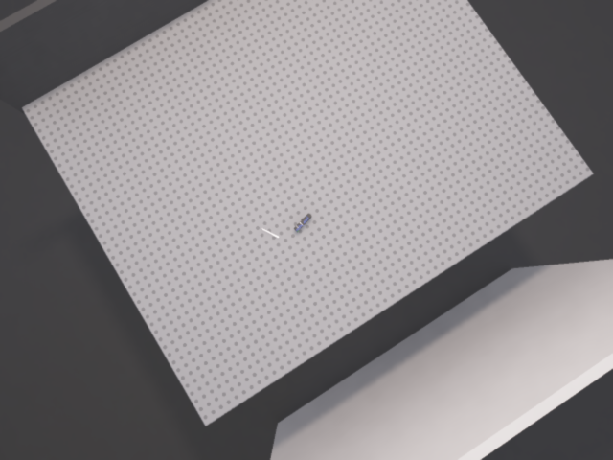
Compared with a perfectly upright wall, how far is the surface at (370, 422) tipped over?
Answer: 0 degrees.
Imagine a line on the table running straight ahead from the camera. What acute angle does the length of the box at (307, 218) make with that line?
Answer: 42 degrees.
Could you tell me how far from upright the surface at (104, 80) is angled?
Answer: 90 degrees.
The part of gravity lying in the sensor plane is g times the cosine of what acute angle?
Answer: 83 degrees.
